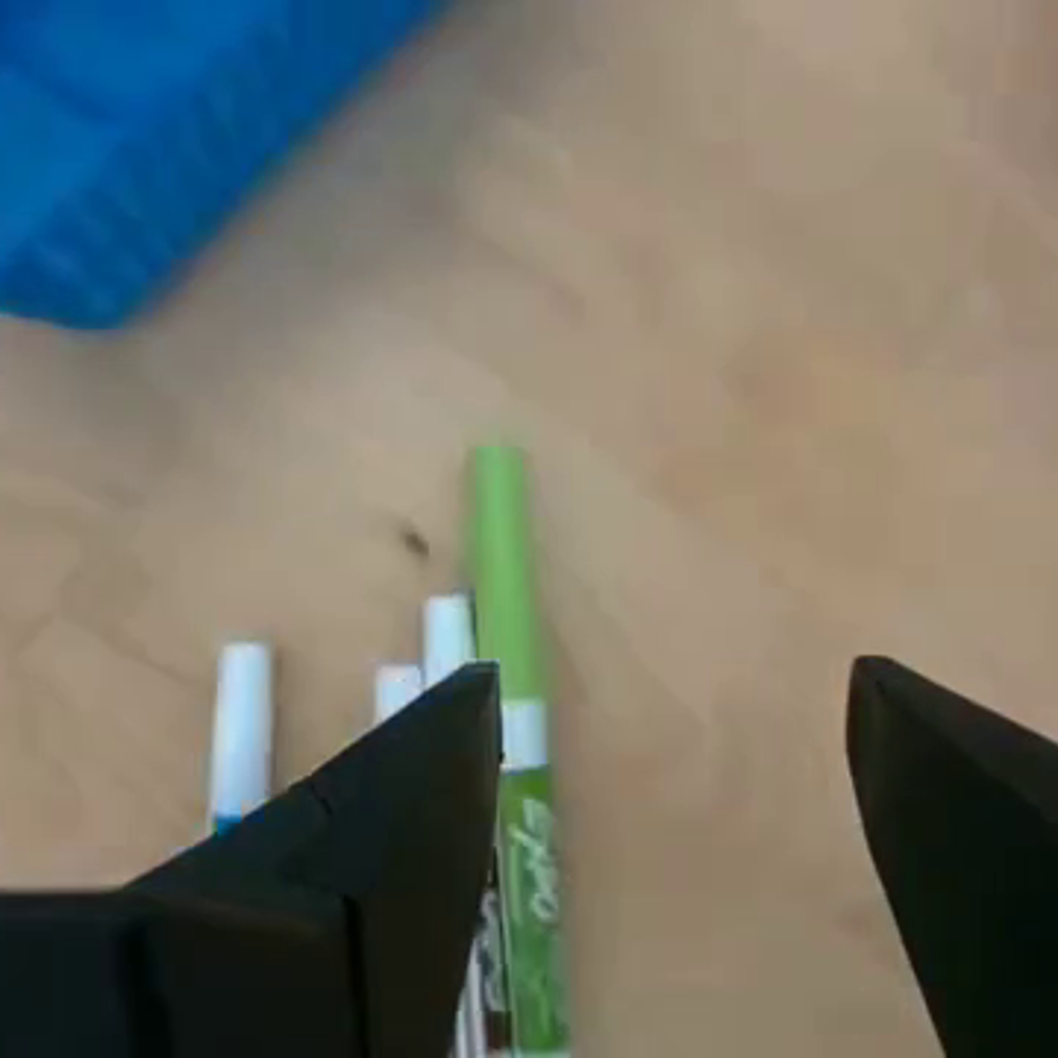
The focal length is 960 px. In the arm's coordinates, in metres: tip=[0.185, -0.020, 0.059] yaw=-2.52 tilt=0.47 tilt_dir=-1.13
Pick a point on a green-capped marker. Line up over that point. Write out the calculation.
Green-capped marker: at (504, 630)
Going straight down, the gripper lands at: (594, 673)
Error right in the picture: about -0.018 m
Error up in the picture: about 0.008 m
Picture right, in the arm's axes = (cos(yaw), sin(yaw)) = (cos(-2.52), sin(-2.52)) = (-0.813, -0.582)
Picture up, in the arm's axes = (-sin(yaw), cos(yaw)) = (0.582, -0.813)
Move = error right * picture right + error up * picture up = -0.018 * (-0.813, -0.582) + 0.008 * (0.582, -0.813) = (0.019, 0.004) m
Goal = tip + move = (0.185, -0.020) + (0.019, 0.004) = (0.204, -0.016) m
Distance to move = sqrt(0.019^2 + 0.004^2) = 0.019 m
Already lined up (within 0.02 m)? 0.019 < 0.02, so yes
